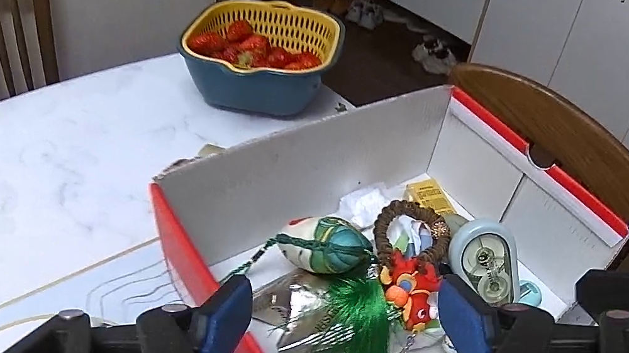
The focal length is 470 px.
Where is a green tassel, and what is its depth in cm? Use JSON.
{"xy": [359, 309], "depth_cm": 30.2}
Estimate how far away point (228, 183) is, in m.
0.327
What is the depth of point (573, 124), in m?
0.602
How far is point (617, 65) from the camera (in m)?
1.619
